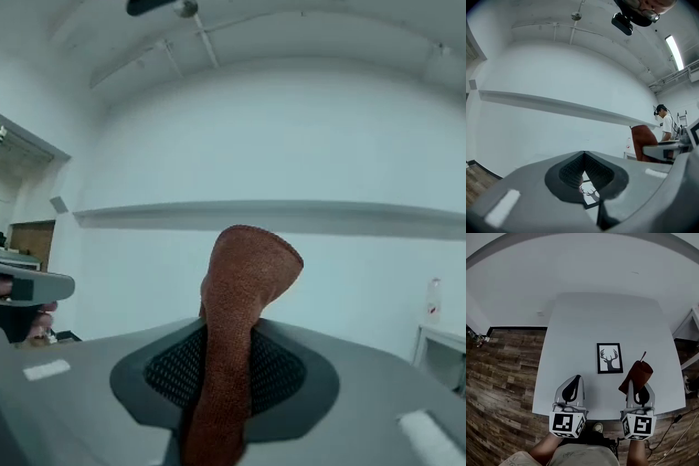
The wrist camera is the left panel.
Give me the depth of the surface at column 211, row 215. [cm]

109.1 cm

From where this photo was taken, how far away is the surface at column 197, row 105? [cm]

119.5 cm

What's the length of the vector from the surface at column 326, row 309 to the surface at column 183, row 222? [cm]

105.3 cm

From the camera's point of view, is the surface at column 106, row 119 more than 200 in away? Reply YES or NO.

NO

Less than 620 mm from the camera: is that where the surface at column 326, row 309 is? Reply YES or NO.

NO

